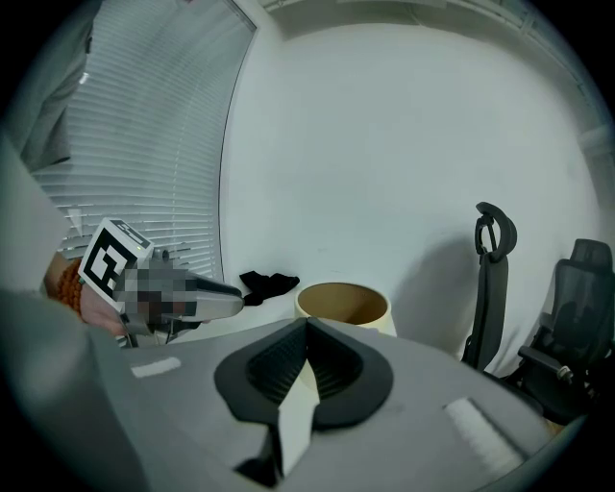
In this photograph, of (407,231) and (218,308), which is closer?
(218,308)

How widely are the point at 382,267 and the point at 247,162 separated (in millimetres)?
749

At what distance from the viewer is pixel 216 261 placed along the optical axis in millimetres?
487

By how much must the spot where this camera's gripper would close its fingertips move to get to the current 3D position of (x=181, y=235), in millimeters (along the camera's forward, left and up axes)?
(256, 387, 81)

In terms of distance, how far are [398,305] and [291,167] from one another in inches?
32.65

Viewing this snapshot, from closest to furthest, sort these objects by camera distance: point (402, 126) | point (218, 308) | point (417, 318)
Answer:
point (218, 308) → point (402, 126) → point (417, 318)

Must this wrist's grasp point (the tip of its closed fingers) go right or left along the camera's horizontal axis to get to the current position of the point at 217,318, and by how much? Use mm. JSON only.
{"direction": "left", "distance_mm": 98}

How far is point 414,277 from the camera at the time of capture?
21.33 inches

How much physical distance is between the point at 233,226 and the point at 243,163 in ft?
0.90

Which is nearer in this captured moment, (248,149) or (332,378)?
(332,378)

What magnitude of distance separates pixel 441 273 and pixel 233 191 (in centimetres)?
93.6

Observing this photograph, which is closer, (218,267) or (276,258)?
(218,267)

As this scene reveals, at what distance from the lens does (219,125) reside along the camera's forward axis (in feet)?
1.33

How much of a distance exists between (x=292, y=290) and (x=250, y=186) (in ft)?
1.71

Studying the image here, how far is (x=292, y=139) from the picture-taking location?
0.64m

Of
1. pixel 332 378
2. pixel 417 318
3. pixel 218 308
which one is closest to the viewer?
pixel 332 378

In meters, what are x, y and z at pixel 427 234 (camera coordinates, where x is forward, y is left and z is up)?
(0.506, -0.494, 0.042)

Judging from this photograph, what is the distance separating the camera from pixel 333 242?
646mm

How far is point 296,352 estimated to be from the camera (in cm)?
8.5

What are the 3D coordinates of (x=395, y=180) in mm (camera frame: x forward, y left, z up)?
(524, -362, 271)

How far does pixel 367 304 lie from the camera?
1.011ft

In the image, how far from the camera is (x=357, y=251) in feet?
2.02

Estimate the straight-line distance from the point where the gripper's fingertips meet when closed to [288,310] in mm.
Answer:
456

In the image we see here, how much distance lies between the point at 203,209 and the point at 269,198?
0.35 metres

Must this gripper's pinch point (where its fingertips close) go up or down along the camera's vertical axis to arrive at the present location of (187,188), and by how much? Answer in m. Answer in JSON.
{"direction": "up", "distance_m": 0.231}

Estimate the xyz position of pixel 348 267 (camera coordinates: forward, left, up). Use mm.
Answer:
(638, -179, -103)

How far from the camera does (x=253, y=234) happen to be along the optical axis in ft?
2.10
